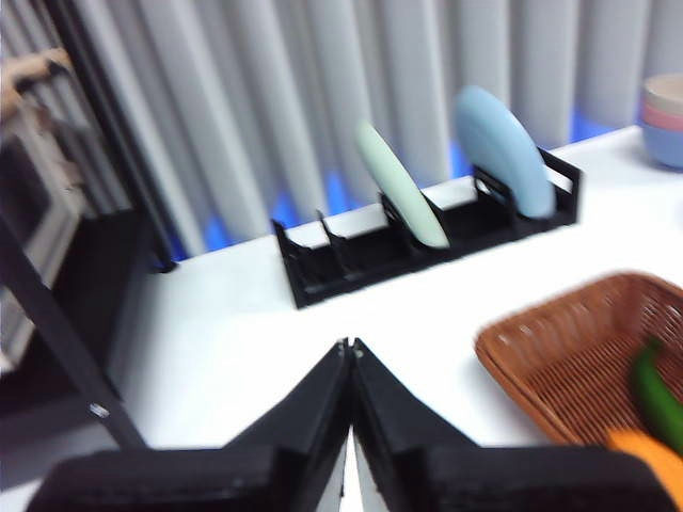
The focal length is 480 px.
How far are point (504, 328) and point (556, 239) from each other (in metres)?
0.266

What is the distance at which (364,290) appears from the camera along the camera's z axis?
0.641 m

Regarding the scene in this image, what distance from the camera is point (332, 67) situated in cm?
74.3

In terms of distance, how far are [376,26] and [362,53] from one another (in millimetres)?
51

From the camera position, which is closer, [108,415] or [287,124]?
[108,415]

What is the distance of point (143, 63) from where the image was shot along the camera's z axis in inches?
26.55

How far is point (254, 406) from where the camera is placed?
50.7 centimetres

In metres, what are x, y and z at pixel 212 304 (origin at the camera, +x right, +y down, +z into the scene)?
(-0.192, 0.067, 0.682)

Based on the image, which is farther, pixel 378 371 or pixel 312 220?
pixel 312 220

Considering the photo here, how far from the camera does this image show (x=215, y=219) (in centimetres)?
81.8

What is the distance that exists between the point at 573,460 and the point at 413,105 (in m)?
0.806

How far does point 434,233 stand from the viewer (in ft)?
2.019

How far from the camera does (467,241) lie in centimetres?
66.1

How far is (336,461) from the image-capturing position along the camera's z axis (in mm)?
103

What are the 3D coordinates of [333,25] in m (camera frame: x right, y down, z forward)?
(-0.023, -0.337, 0.707)

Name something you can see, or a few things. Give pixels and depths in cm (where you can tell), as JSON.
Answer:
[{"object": "green cucumber", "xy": [656, 388], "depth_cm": 40.1}, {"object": "basket", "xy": [566, 362], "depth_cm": 46.8}, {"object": "corn", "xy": [650, 459]}]

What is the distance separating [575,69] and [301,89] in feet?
1.627

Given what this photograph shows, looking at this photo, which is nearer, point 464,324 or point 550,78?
point 464,324
